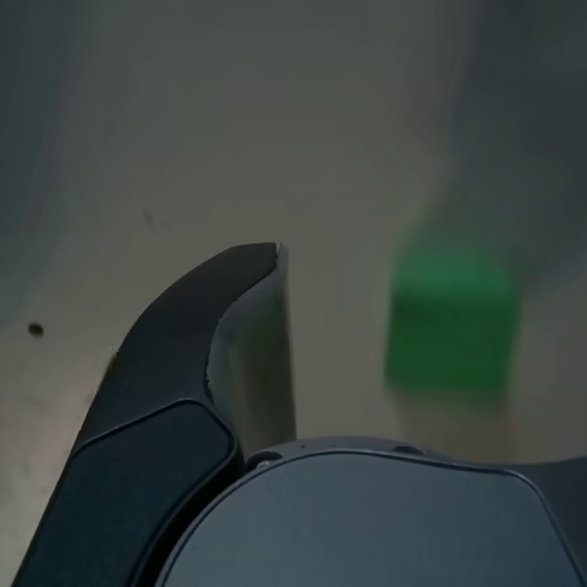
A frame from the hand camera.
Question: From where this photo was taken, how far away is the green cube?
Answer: The z-distance from the camera to the green cube is 195 mm.

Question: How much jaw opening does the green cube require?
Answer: The green cube has a width of 51 mm.

